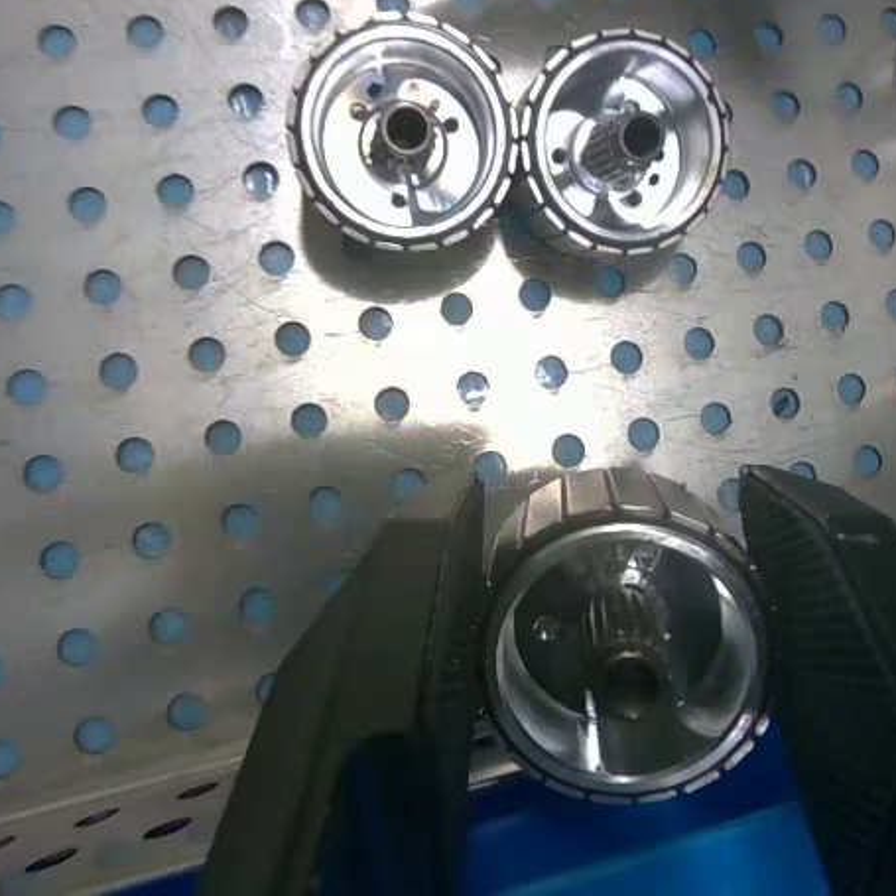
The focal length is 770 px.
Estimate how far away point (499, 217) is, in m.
0.143
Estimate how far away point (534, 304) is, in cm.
14.3
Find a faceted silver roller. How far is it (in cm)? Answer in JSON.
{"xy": [400, 113], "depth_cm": 11.6}
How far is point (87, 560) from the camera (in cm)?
12.7
